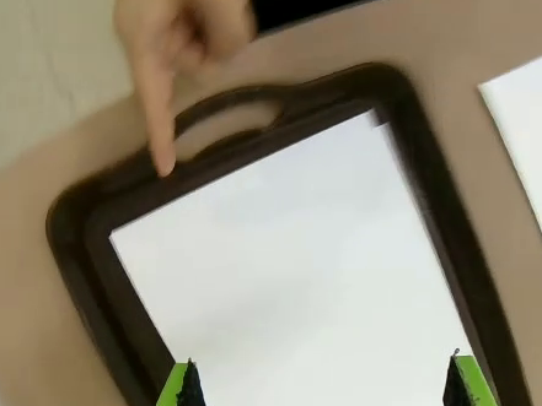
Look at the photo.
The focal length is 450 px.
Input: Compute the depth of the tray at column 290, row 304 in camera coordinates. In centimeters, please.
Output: 31.9 centimeters.
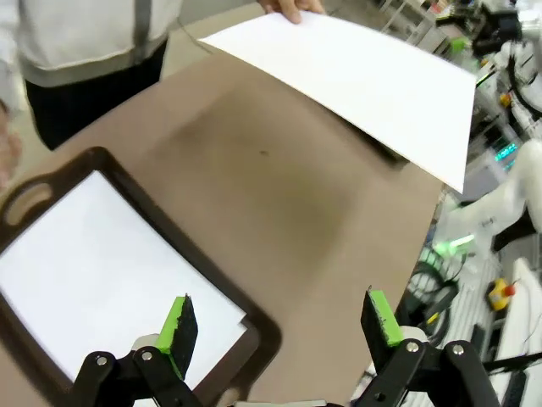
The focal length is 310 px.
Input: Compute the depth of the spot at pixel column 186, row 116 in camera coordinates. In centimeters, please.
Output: 50.0 centimeters.
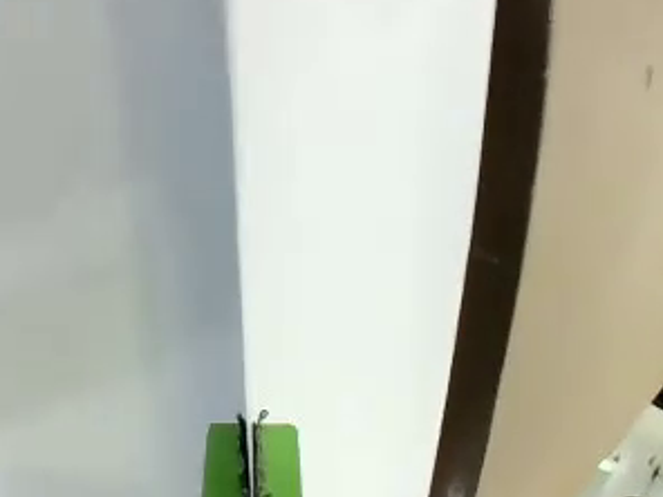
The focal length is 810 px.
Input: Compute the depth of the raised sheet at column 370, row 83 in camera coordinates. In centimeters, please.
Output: 22.2 centimeters.
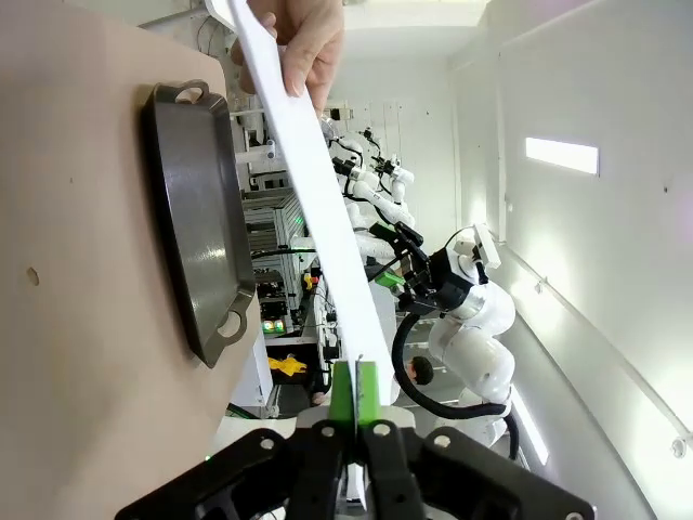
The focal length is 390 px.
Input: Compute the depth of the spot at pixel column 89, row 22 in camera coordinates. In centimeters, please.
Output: 27.9 centimeters.
